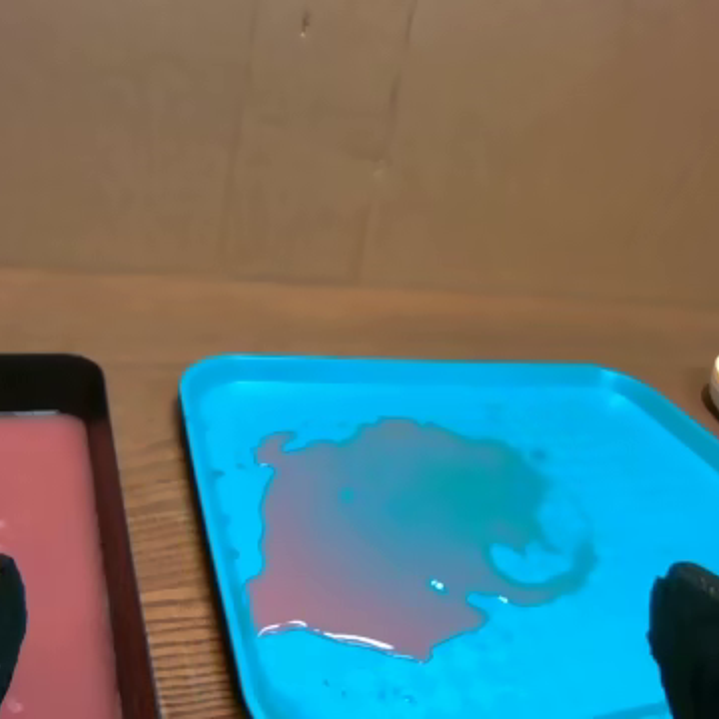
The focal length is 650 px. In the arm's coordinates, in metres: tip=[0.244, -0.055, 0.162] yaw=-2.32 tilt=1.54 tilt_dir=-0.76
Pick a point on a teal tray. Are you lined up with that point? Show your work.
Teal tray: at (454, 506)
Spot straight below the gripper: below the picture
Error right in the picture ≈ 0.111 m
Error up in the picture ≈ 0.239 m
Picture right, in the arm's axes = (cos(yaw), sin(yaw)) = (cos(-2.32), sin(-2.32)) = (-0.681, -0.732)
Picture up, in the arm's axes = (-sin(yaw), cos(yaw)) = (0.732, -0.681)
Move = error right × picture right + error up × picture up = 0.111 × (-0.681, -0.732) + 0.239 × (0.732, -0.681) = (0.099, -0.244) m
Goal = tip + move = (0.244, -0.055) + (0.099, -0.244) = (0.343, -0.299) m
Length of the move = √(0.099² + (-0.244)²) = 0.263 m
Lined up (within 0.02 m)? 0.263 ≥ 0.02, so no
